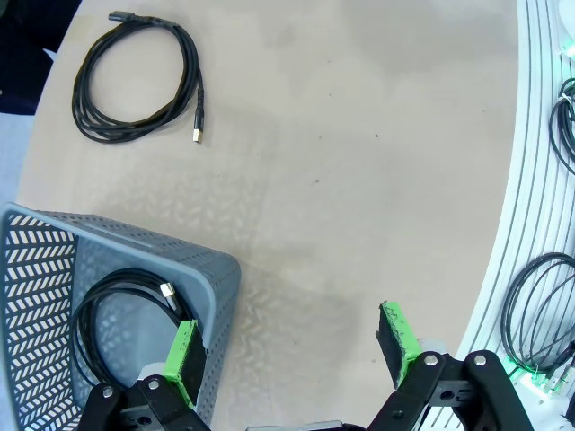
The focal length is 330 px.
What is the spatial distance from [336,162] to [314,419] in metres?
0.29

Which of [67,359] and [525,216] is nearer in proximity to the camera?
[67,359]

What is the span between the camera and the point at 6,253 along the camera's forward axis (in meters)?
0.22

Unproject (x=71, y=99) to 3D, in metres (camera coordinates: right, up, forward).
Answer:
(-0.273, 0.153, 0.329)

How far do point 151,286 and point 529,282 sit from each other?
22.63 inches

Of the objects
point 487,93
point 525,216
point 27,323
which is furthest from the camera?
point 525,216

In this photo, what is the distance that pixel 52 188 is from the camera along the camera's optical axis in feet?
1.10

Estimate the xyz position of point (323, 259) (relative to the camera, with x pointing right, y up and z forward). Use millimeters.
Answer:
(37, -40, 320)

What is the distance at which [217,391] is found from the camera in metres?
0.33

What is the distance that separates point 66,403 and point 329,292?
1.286ft

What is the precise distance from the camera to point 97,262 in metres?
0.33

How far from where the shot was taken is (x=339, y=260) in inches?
12.58

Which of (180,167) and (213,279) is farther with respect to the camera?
(180,167)

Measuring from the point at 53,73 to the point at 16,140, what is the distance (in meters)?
1.43

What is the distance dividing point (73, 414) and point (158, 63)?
0.47 meters

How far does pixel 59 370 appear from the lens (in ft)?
1.03

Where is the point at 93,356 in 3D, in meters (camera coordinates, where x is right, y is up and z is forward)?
(-0.236, -0.167, 0.325)

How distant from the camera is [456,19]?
30.1 cm

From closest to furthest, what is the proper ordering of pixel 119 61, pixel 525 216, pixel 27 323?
pixel 27 323 → pixel 119 61 → pixel 525 216

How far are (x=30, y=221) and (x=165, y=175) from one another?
0.15 meters

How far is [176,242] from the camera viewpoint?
0.29 m

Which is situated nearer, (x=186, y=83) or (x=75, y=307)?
(x=186, y=83)

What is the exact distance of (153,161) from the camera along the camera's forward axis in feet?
1.07
